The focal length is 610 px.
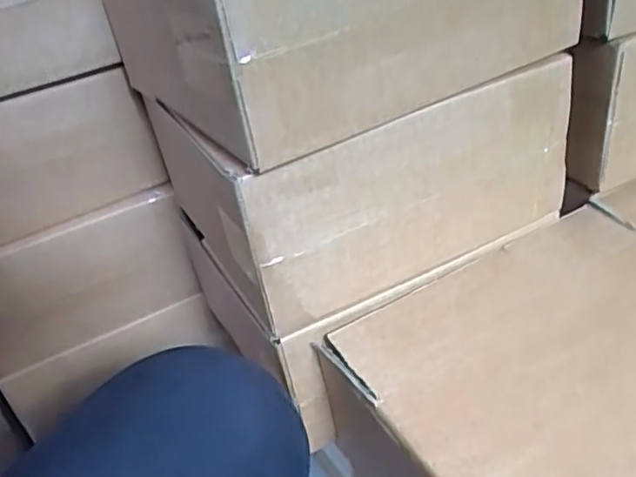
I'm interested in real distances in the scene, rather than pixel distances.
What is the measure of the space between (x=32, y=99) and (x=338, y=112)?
281 mm

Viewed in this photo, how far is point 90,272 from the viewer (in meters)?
0.58

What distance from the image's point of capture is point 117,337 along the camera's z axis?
0.62 metres

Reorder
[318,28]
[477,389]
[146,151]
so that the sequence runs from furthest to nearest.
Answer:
1. [146,151]
2. [477,389]
3. [318,28]

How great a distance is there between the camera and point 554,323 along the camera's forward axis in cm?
40.5

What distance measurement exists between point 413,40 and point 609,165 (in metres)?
0.24

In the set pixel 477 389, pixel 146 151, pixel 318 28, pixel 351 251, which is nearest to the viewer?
pixel 318 28

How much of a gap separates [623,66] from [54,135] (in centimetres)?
45.3

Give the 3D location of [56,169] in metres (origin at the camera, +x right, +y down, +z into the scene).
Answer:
(-0.226, -0.060, 0.531)

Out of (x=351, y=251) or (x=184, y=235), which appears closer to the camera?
(x=351, y=251)

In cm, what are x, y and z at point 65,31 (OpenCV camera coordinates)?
(-19.9, -16.3, 48.3)

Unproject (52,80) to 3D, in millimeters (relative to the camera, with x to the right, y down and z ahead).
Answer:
(-217, -129, 499)

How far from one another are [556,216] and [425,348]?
0.18 meters

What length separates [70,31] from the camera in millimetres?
483

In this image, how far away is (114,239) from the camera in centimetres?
57.6

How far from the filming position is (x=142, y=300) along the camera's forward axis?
2.041 ft

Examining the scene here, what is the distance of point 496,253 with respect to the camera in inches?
18.61

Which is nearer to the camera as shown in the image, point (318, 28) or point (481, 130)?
point (318, 28)

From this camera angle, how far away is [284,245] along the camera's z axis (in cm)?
38.0

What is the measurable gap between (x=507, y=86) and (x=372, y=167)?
0.366 ft

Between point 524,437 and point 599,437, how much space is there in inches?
1.59

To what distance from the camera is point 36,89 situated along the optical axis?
18.92 inches
